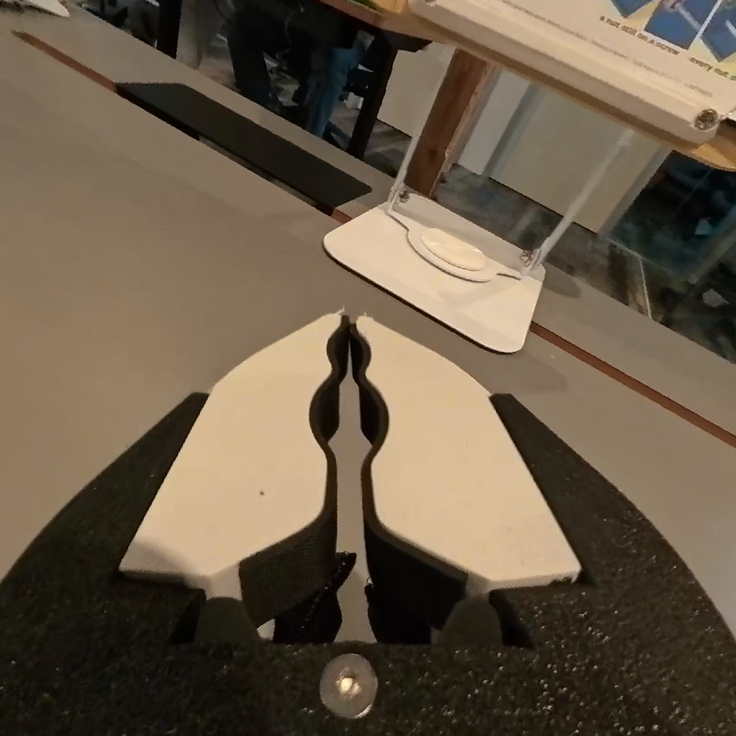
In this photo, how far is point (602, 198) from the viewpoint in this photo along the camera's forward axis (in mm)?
3427

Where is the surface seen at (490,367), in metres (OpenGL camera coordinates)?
(0.081, 0.001, -0.320)

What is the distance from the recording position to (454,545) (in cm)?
6.8

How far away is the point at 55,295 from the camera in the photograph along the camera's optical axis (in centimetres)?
22.1

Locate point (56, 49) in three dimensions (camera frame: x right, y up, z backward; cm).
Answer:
(-31.2, 31.8, -45.6)

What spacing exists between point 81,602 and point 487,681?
0.161ft

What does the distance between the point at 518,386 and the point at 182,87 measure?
0.480 m

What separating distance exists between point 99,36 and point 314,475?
27.17 inches

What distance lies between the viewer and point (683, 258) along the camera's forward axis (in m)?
3.557

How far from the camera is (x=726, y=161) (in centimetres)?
32.4

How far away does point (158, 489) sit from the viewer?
0.242 feet

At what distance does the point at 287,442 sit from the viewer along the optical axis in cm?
8.3

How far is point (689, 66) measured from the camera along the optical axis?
11.98 inches

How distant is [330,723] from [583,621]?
0.107 ft

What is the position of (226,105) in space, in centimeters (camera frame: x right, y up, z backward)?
(-16.1, 29.5, -52.4)

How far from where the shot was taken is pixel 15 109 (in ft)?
1.111
